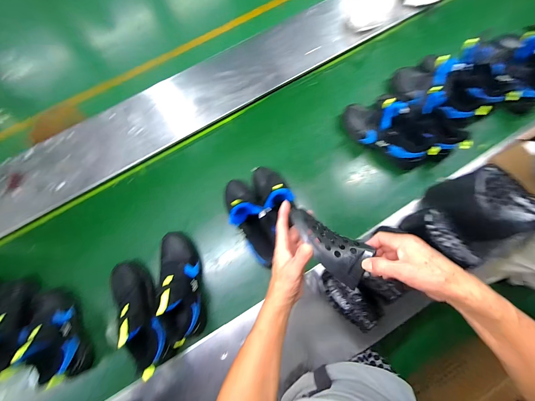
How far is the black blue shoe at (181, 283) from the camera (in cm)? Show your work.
Edges: (178, 231), (177, 349)
Physical span across the line of sight ≈ 31.8 cm
Span in pixels = √((178 - 177)² + (349 - 231)²) = 118 px
Focal length ≈ 230 px
Distance from the camera = focal length · physical span / span in pixels = 230 · 31.8 / 118 = 62.0 cm
